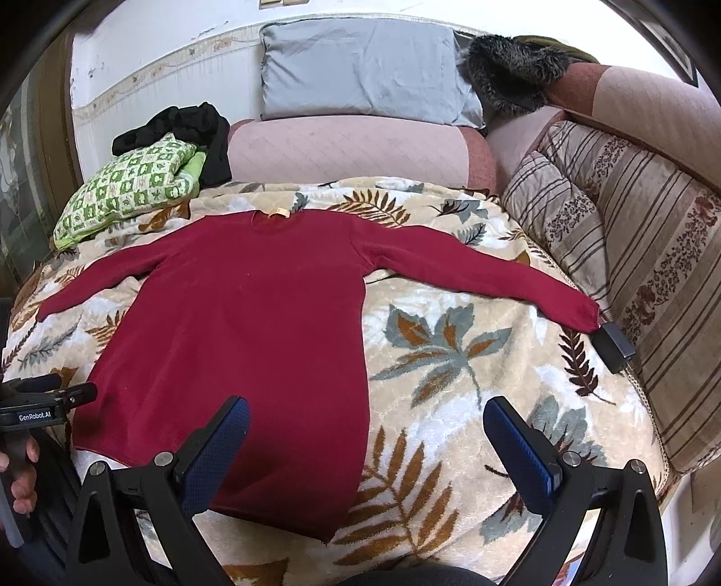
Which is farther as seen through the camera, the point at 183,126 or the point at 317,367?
the point at 183,126

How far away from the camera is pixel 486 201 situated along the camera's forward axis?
59.9 centimetres

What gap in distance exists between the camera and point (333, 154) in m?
0.587

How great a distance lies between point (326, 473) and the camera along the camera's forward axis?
0.620 feet

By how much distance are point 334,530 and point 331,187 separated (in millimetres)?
633

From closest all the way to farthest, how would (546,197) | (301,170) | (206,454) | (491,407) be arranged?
(206,454) < (491,407) < (546,197) < (301,170)

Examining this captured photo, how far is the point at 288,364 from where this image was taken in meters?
0.269

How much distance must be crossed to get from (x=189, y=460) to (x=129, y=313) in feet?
1.263

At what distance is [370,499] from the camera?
185mm

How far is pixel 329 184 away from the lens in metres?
0.594

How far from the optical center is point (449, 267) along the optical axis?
0.388 metres

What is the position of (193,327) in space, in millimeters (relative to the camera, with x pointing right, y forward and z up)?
(-203, 291, -9)

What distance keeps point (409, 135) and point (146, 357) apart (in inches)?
28.16

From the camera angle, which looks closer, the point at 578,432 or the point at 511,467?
the point at 511,467

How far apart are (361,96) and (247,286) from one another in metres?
0.622

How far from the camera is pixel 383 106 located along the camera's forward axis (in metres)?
0.592

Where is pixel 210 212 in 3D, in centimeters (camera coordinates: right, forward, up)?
(-34.5, 53.0, 24.3)
